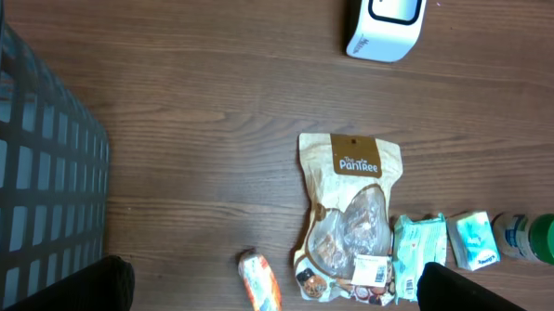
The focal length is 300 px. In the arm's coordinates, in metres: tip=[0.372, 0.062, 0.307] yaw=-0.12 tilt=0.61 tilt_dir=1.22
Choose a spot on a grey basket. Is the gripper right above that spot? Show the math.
Grey basket: pixel (42, 144)
Where the gripper would land: (235, 223)
Gap right in the image ≈ -0.136 m
Gap up in the image ≈ 0.061 m
Image right, in the arm's axes = (cos(yaw), sin(yaw)) = (cos(-0.12), sin(-0.12)) = (0.993, -0.120)
Image up, in the arm's axes = (-sin(yaw), cos(yaw)) = (0.120, 0.993)
Move = gap right × image right + gap up × image up = -0.136 × (0.993, -0.120) + 0.061 × (0.120, 0.993) = (-0.128, 0.077) m
Target = tip + move = (0.372, 0.062) + (-0.128, 0.077) = (0.244, 0.139) m
Distance to move = √((-0.128)² + 0.077²) = 0.149 m
Lined up (within 0.02 m)? 0.149 ≥ 0.02, so no
